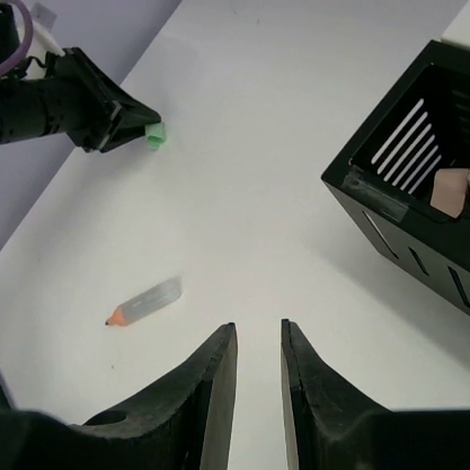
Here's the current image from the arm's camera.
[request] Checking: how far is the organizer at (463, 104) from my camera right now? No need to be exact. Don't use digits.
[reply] Twenty-seven centimetres.
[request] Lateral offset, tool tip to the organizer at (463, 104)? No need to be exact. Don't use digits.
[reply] Right by twelve centimetres.
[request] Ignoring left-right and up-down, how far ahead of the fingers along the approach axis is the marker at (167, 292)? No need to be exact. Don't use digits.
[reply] Twenty centimetres.
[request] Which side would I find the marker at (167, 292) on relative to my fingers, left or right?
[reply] Left.
